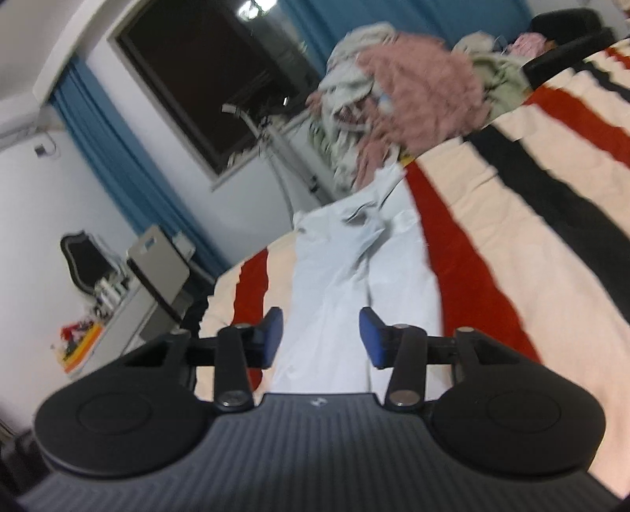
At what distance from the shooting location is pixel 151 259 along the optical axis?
1.284 meters

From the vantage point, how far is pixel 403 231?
465 mm

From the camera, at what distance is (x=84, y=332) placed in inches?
39.58

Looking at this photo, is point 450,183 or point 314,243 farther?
point 314,243

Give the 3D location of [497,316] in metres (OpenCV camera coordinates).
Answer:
(0.186, 0.076, 0.261)

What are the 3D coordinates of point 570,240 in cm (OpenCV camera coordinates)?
(30.8, -0.5, 26.4)

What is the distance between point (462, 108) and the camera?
92.2 centimetres

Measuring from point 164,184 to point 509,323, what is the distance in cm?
207.5

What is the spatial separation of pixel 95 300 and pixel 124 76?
151.1cm

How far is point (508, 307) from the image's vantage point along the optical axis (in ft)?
0.857

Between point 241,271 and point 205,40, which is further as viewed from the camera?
point 205,40

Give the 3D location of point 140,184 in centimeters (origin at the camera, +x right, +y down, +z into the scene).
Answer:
(-125.3, -41.5, 172.9)

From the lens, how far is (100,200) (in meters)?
1.696

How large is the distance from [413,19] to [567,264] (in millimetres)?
1583

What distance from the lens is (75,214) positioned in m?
1.433

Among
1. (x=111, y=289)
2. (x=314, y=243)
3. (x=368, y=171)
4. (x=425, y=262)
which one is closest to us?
(x=425, y=262)

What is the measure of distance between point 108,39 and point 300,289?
90.13 inches

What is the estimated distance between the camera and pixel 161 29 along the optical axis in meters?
1.376

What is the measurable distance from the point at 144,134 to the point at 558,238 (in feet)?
7.236

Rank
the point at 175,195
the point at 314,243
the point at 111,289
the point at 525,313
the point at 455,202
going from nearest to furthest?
the point at 525,313
the point at 455,202
the point at 314,243
the point at 111,289
the point at 175,195

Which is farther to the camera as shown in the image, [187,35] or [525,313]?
[187,35]

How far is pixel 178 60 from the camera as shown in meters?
1.508

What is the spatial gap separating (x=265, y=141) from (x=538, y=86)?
50.70 inches
